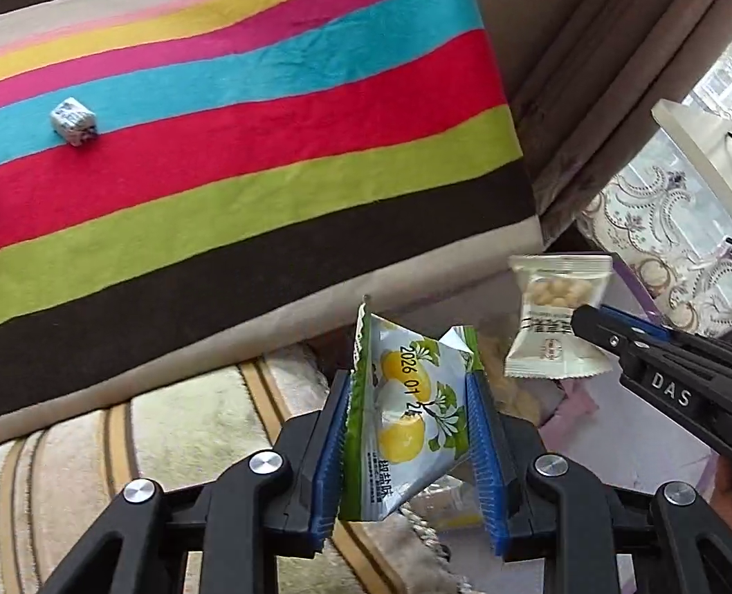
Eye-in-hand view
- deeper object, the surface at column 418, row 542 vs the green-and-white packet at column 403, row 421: the surface at column 418, row 542
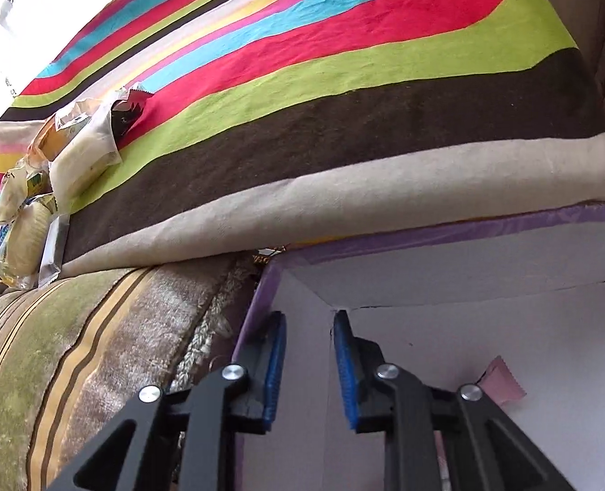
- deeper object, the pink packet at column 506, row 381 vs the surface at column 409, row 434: the pink packet at column 506, row 381
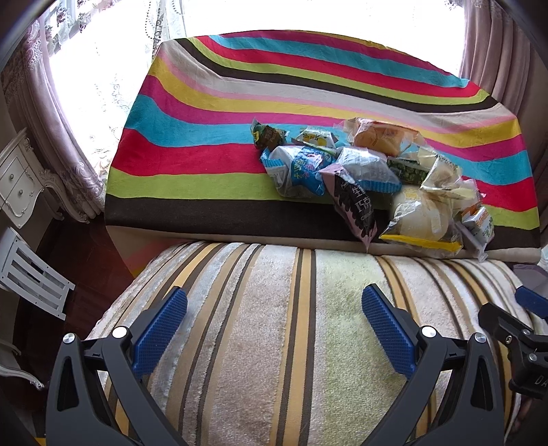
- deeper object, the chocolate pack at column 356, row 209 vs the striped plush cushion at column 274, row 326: the chocolate pack
